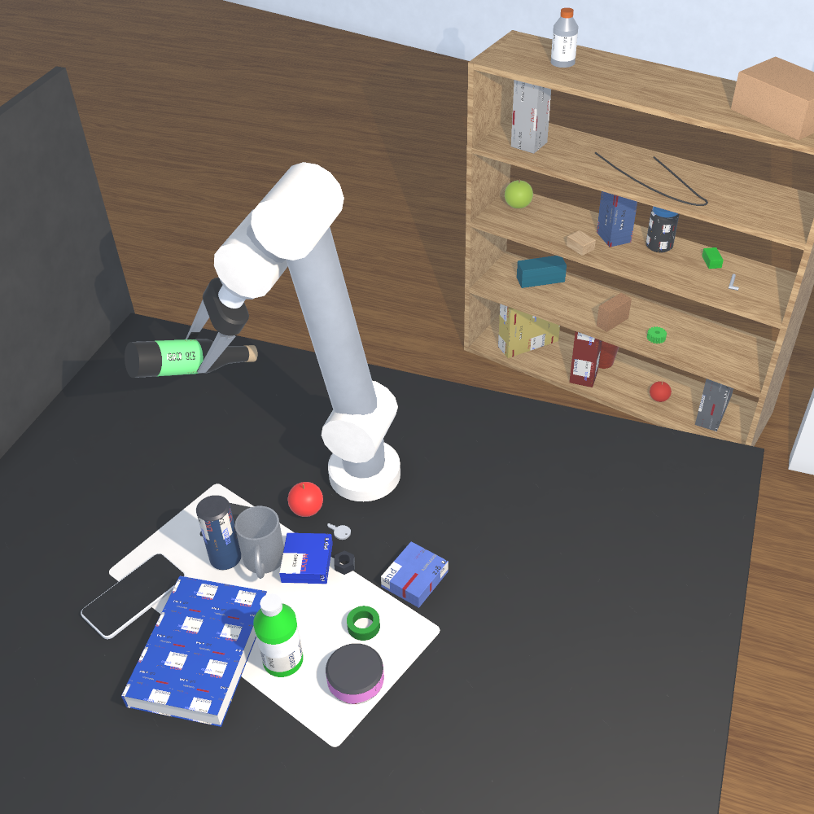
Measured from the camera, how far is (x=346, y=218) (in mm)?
3566

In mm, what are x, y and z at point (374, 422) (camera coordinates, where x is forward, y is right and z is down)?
(1599, -53, 26)

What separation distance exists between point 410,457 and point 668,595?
20.24 inches

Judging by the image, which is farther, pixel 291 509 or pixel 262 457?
pixel 262 457

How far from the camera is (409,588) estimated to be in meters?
1.526

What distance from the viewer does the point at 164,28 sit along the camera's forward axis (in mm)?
4891

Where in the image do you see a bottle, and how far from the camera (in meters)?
[277,636], 1.379 meters

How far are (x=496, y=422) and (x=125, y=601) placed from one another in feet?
2.421

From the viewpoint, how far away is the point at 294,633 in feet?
4.598

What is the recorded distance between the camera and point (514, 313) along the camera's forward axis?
2.837m

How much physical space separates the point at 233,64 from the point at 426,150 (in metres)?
1.247

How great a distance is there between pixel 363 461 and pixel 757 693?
1120mm

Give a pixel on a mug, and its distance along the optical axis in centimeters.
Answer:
[262,549], 154.6 centimeters

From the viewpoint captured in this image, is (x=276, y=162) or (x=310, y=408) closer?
(x=310, y=408)

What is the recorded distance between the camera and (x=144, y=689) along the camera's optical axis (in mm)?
1404

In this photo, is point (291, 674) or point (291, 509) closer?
point (291, 674)

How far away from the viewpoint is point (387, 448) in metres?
1.741

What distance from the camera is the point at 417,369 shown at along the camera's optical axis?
294.7 centimetres

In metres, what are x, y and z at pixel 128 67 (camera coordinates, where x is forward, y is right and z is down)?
(4.562, -1.315, -1.599)
